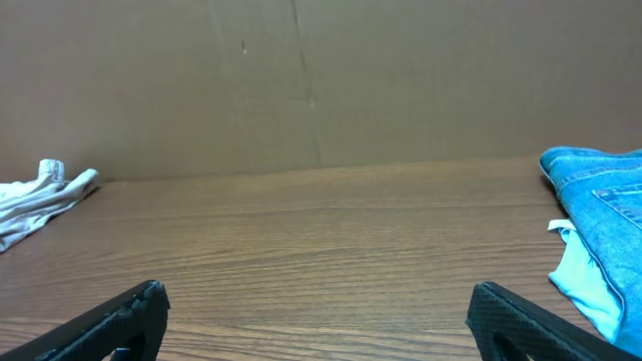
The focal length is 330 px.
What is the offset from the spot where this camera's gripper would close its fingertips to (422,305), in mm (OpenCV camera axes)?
(101, 87, 218)

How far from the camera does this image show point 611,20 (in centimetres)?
47.5

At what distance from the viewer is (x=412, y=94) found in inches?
22.09

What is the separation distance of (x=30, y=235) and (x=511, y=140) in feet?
2.83

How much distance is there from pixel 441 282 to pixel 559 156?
26.8 cm

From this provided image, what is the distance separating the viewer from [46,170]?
2.167 feet

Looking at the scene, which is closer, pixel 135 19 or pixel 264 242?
pixel 264 242

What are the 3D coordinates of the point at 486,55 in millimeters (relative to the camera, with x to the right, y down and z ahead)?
(269, -198, 517)

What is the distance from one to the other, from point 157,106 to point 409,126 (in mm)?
489

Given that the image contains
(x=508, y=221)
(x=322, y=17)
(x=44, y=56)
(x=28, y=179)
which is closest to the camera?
(x=508, y=221)

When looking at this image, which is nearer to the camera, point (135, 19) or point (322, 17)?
point (322, 17)

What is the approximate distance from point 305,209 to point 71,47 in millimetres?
546

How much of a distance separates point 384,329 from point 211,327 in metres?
0.17

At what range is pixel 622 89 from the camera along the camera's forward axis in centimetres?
51.2

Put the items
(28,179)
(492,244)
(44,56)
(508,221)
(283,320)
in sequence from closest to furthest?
(283,320)
(492,244)
(508,221)
(44,56)
(28,179)

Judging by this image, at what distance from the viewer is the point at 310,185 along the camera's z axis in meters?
0.59

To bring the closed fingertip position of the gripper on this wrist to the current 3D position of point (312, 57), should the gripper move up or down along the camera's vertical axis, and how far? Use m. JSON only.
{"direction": "up", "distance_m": 0.243}

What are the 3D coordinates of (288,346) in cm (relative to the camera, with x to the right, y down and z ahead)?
(-2.7, 15.1, 29.2)

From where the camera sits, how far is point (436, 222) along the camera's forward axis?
432 millimetres

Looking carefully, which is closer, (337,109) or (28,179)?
(337,109)

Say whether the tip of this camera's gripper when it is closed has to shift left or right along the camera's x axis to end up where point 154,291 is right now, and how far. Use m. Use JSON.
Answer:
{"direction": "left", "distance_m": 0.045}

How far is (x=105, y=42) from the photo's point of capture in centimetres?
59.6

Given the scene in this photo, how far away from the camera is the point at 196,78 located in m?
0.60

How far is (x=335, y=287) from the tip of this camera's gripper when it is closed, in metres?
0.27

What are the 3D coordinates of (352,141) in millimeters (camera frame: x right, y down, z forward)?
(66, -71, 616)

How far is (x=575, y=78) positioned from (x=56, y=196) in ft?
3.08

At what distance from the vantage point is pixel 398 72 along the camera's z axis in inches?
21.57
